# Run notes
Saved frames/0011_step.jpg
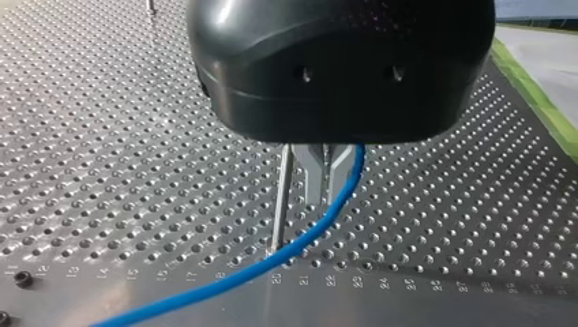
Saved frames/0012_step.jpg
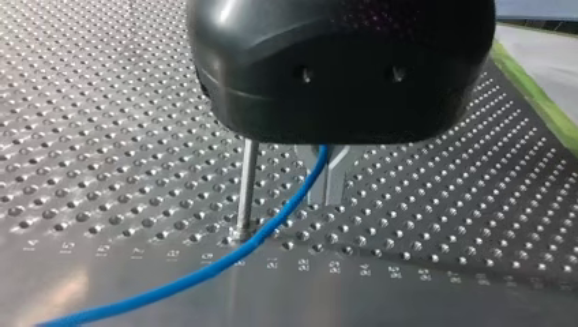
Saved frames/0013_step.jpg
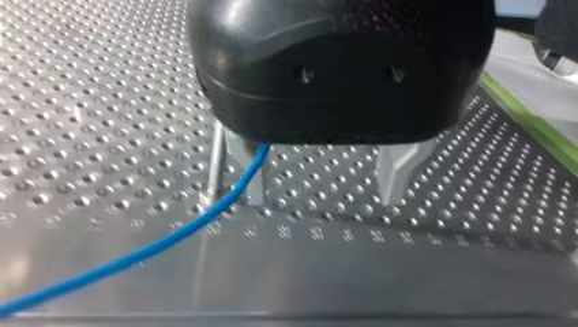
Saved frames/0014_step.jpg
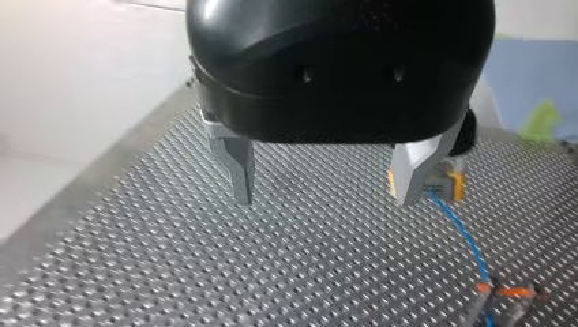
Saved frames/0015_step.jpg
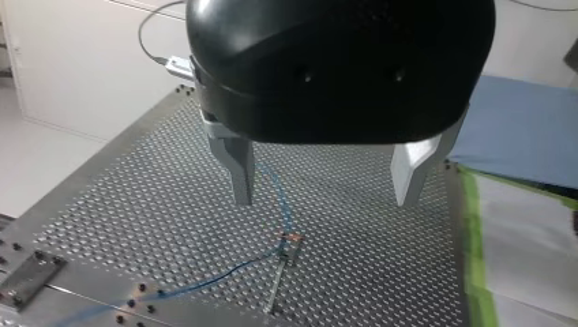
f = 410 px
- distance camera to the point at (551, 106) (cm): 133.5
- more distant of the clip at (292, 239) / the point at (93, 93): point at (93, 93)
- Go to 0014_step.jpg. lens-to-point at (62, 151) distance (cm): 169.6
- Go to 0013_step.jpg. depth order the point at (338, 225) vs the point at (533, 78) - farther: point at (533, 78)
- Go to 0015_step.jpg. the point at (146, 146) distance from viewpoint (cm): 92.4
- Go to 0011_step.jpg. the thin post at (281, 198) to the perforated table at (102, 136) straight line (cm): 22.4
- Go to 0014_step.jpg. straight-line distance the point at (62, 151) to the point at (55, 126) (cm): 12.0
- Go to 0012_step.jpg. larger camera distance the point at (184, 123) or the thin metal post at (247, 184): point at (184, 123)
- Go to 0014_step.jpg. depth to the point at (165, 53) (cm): 138.3
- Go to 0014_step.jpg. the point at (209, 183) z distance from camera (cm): 58.3
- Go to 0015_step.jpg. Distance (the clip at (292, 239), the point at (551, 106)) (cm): 106.0
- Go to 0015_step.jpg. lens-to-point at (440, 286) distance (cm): 76.1
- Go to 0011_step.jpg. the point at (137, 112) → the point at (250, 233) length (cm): 20.6
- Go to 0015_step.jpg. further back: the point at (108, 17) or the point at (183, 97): point at (108, 17)
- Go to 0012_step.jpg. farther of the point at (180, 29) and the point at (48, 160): point at (180, 29)
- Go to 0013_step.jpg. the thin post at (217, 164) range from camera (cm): 23.0
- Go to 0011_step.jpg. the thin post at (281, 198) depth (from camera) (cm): 27.9
